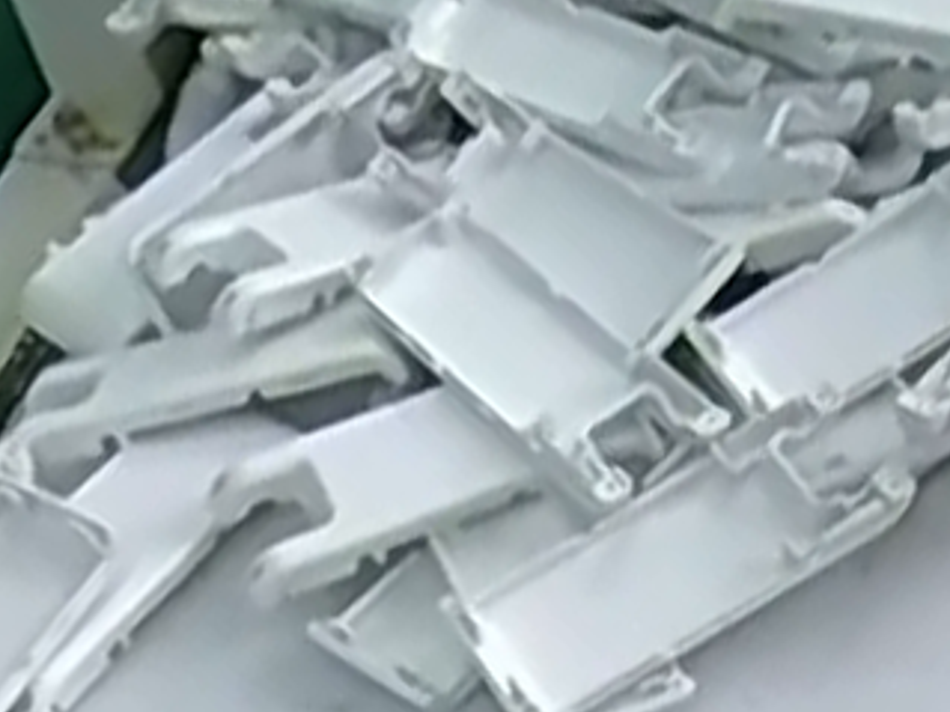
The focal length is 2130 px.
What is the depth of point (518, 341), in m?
0.52
